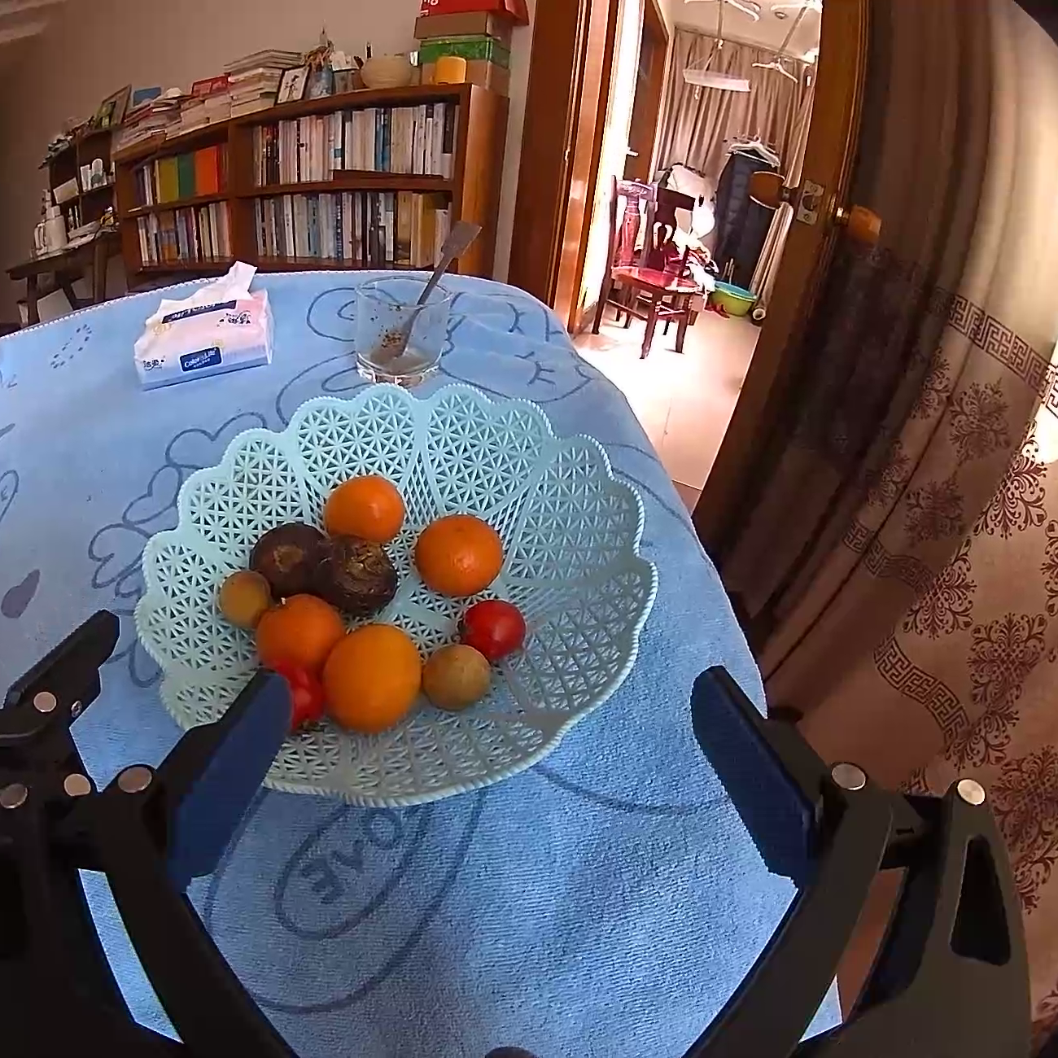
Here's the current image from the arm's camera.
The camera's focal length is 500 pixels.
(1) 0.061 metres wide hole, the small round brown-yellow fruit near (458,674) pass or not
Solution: Yes.
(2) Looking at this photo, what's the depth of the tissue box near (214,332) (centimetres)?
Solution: 35.7 centimetres.
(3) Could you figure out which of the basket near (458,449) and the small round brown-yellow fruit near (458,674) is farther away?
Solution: The basket.
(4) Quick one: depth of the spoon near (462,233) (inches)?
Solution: 13.9 inches.
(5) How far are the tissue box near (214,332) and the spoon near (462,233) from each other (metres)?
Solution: 0.224 metres.
